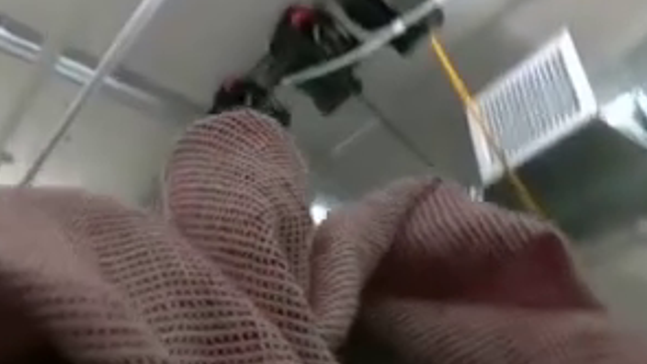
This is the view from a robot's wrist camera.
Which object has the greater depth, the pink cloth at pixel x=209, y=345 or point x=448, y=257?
Point x=448, y=257 is farther.
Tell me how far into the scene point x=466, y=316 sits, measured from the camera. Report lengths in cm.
Somewhere near 12.1 centimetres.
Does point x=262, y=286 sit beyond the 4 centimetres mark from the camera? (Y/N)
Y
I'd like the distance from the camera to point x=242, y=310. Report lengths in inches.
Point x=242, y=310 sits about 3.2 inches away.
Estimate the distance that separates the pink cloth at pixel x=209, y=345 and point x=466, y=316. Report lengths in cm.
Estimated: 5.6 centimetres.
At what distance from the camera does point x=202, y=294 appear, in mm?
It's about 82 millimetres away.
